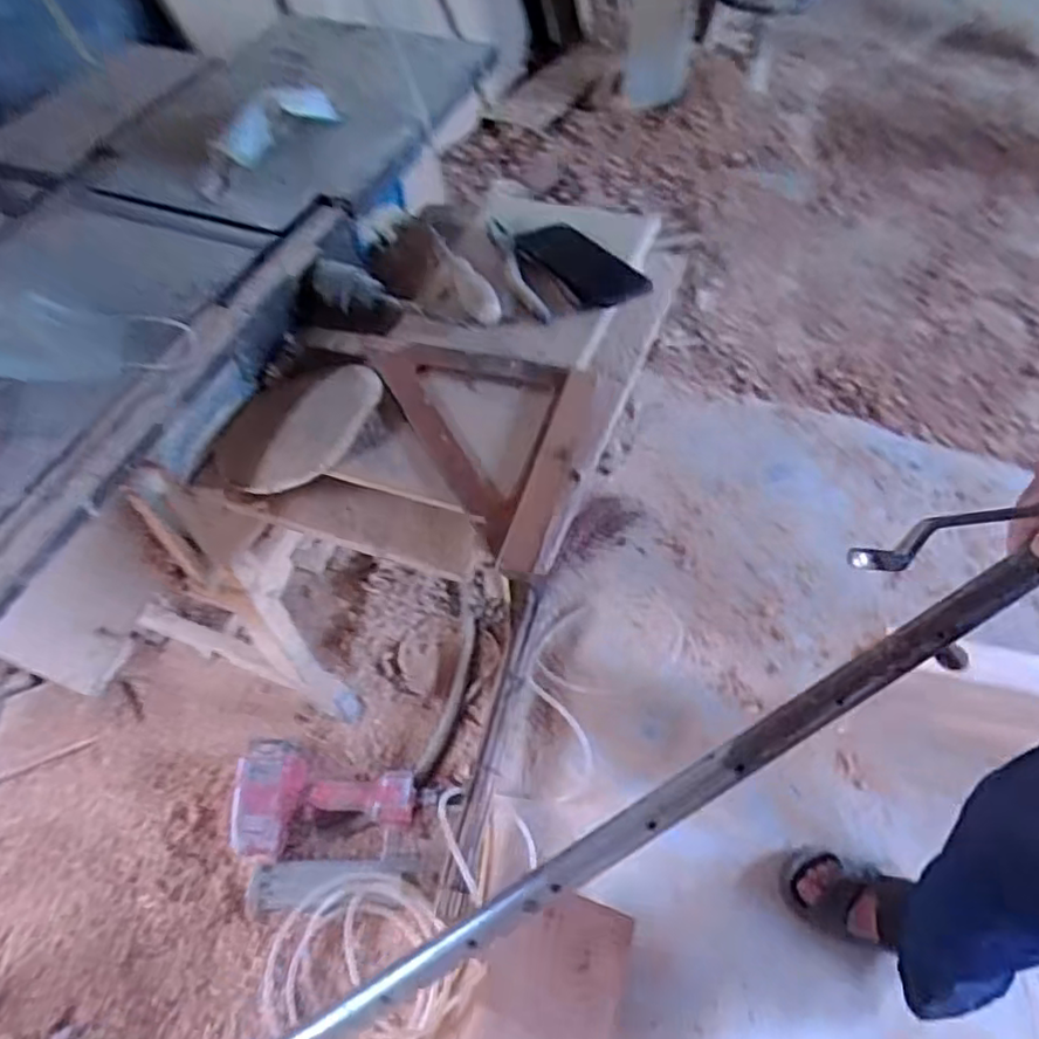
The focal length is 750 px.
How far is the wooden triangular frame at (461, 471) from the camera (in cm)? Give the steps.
Edges: (509, 357), (509, 575)
Real size ≈ 19.6 cm
Size in the image = 575 − 357 = 218 px
Distance from the camera = focal length × real size / size in the image = 750 × 19.6 / 218 = 67.4 cm
